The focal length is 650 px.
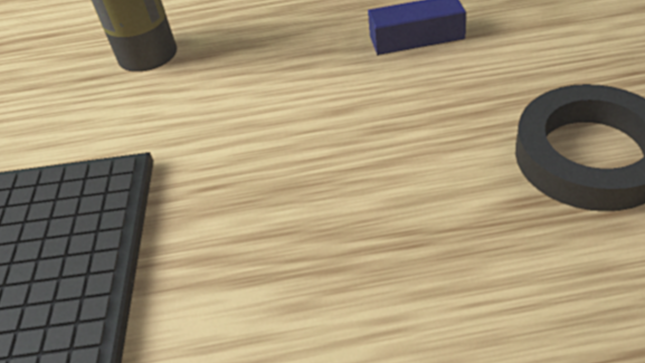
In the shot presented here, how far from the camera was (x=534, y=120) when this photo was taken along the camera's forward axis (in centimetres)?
48.8

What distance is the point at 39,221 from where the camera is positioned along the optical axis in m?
0.486

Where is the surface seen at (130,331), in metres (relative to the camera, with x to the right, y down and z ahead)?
(-0.125, 0.098, 0.430)

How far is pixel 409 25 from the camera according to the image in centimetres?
59.0

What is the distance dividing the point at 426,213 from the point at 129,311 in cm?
21.6

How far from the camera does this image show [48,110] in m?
0.610

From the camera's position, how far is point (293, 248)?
18.14 inches

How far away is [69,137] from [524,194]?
0.388 m

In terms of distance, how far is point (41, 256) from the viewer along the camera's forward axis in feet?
1.516

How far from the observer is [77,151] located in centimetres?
56.4

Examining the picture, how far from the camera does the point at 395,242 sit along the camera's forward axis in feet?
1.485

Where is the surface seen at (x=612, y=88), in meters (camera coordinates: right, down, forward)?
(0.230, -0.074, 0.502)

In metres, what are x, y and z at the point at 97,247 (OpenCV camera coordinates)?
(-0.157, 0.046, 0.462)

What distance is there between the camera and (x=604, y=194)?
0.437 m
